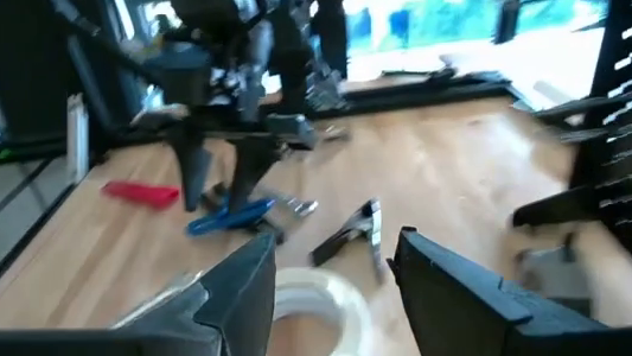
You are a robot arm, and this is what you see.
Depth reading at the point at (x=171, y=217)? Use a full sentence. From the lens, the point at (x=171, y=217) is about 494 mm away.
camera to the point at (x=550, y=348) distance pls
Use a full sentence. The point at (x=550, y=348) is at a depth of 50 mm.
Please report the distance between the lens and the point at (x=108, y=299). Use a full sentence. The camera depth at the point at (x=108, y=299) is 384 mm.
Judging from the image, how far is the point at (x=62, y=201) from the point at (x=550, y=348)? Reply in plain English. Straight-line distance, the point at (x=62, y=201) to the point at (x=550, y=348): 656 mm.
